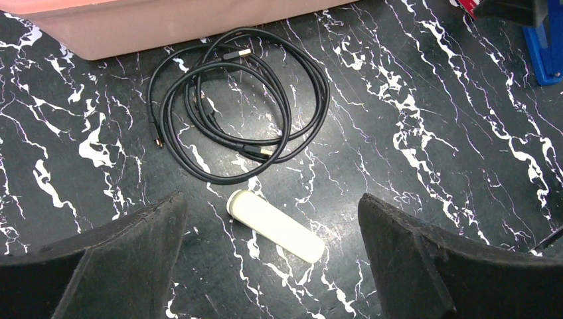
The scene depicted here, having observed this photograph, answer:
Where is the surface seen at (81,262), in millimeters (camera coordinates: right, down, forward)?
(-47, 24, 69)

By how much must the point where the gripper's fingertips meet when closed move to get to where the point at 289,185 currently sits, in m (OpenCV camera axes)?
(0.018, 0.008, 0.174)

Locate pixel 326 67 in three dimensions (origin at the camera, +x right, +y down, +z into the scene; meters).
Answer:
(0.061, -0.116, 0.351)

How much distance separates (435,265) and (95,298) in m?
0.09

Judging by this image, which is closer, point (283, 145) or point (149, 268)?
point (149, 268)

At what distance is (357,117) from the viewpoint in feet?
1.14

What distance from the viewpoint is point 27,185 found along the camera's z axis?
0.917ft

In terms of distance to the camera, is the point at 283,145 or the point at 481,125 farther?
the point at 481,125

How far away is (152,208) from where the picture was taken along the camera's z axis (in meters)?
0.12

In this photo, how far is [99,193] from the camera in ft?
0.95

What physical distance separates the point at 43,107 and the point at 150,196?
14.2cm

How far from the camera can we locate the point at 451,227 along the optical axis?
34.9 centimetres

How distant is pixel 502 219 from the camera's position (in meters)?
0.36

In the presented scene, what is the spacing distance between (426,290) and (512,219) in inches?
15.22

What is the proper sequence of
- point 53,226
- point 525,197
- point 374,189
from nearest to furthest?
point 53,226
point 374,189
point 525,197

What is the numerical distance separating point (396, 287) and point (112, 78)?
1.081ft

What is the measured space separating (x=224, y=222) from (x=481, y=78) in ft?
1.27

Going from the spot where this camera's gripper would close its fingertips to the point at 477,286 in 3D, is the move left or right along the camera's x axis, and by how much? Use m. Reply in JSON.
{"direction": "right", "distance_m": 0.046}

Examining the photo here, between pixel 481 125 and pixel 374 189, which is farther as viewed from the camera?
pixel 481 125

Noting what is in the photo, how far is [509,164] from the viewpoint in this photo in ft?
1.23

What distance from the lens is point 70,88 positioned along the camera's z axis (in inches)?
11.75

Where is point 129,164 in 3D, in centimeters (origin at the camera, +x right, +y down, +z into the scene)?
(-15.3, 0.2, 29.8)

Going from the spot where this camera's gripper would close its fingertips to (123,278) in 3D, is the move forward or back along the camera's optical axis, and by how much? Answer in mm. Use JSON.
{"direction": "back", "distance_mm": 62}

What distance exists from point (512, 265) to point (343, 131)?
0.973 ft

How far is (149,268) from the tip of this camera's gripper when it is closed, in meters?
0.07

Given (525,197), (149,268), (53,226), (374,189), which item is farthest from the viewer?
(525,197)

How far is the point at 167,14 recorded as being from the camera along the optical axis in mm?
258
